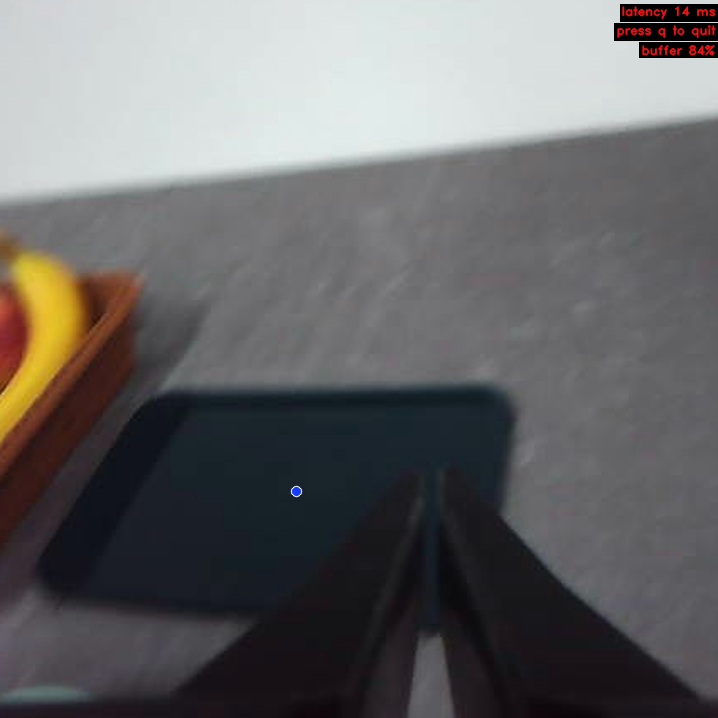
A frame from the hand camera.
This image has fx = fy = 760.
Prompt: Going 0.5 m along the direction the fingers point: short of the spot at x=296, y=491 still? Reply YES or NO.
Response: NO.

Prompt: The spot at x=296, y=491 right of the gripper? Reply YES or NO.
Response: NO.

